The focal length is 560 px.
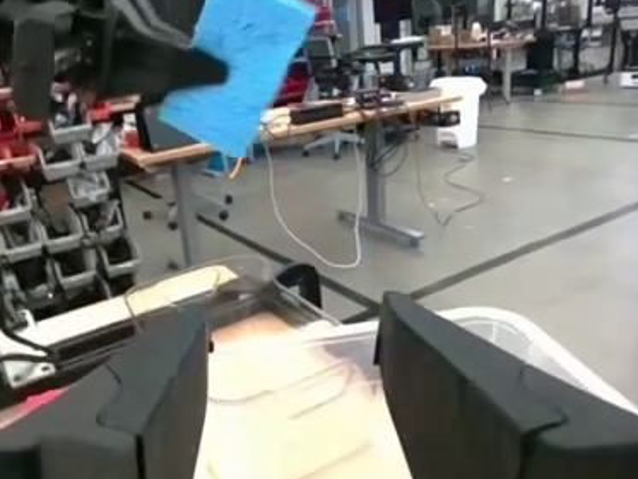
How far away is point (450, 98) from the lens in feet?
10.349

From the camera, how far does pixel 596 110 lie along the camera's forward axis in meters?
5.762

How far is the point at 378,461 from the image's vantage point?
19.26 inches

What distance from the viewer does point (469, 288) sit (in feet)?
8.689

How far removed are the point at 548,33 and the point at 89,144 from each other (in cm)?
558.3

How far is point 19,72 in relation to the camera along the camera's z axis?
10.13 inches

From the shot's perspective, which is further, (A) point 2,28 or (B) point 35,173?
(B) point 35,173

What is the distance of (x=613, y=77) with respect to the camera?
6.239 m

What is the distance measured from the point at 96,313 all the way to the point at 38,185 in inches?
61.55

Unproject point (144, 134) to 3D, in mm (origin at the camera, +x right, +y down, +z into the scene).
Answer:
(-725, -436, 2207)

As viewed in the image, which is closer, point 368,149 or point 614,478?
point 614,478

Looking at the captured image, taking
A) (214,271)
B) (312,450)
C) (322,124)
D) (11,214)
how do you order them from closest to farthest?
(312,450)
(214,271)
(11,214)
(322,124)

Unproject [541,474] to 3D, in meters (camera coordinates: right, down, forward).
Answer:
(0.023, 0.024, 0.062)

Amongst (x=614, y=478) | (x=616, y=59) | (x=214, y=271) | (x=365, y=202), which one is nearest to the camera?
(x=614, y=478)

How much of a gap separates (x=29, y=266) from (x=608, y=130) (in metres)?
4.924

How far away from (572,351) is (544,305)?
0.353 meters

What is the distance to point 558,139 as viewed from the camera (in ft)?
16.701

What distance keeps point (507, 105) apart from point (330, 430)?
636.8 centimetres

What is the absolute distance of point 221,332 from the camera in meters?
0.699

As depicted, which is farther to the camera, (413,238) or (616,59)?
(616,59)

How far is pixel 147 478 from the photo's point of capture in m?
0.061

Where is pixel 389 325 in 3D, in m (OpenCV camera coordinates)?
(0.012, 0.015, 0.102)

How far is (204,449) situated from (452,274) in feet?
8.101
